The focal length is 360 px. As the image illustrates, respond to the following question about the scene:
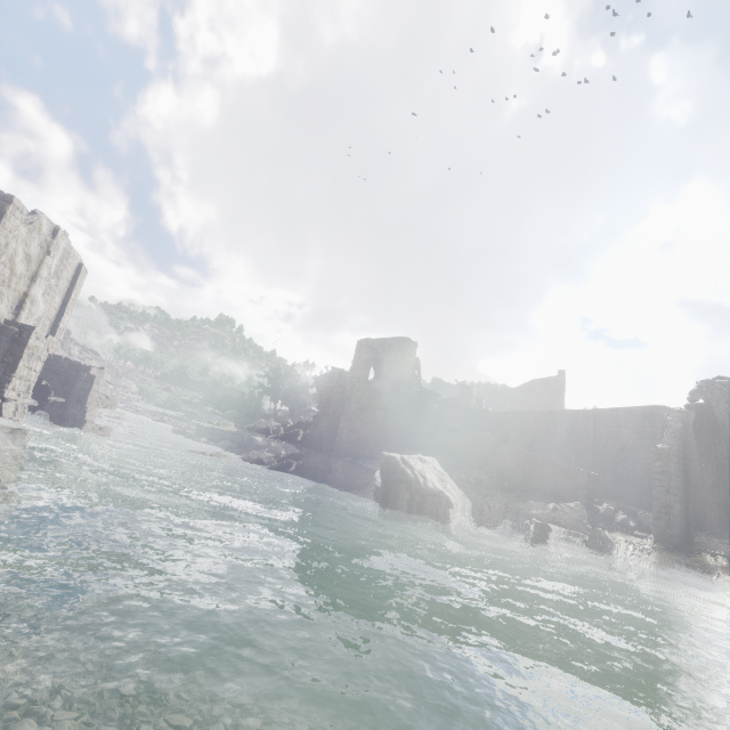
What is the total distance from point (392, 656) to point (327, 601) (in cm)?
192

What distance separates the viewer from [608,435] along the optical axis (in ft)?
90.3

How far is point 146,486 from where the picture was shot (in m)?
12.3

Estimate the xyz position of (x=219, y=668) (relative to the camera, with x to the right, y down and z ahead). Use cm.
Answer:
(-178, 371, 446)

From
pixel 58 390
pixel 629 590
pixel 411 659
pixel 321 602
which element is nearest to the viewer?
pixel 411 659

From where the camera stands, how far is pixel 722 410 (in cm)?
1778

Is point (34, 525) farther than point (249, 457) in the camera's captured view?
No

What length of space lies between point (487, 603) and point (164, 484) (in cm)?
1150

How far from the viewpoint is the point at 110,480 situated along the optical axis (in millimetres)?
10875

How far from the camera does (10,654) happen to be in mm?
3605

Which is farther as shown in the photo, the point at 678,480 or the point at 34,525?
the point at 678,480

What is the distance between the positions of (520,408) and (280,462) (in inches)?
2072

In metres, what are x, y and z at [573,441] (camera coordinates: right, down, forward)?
(16.24, 6.01, 28.47)

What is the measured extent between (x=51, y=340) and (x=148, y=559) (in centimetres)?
1531

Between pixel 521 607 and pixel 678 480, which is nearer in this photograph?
pixel 521 607

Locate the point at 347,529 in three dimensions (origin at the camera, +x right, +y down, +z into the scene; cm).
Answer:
(-63, 590, 1305)

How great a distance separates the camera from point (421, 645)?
22.2 feet

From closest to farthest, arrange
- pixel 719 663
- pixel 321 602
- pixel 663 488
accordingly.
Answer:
pixel 321 602
pixel 719 663
pixel 663 488

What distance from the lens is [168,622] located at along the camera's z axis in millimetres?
5062

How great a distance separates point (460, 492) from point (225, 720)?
15.6m

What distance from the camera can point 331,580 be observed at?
8930 mm

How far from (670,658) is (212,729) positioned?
994 centimetres

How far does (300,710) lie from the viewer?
4223mm
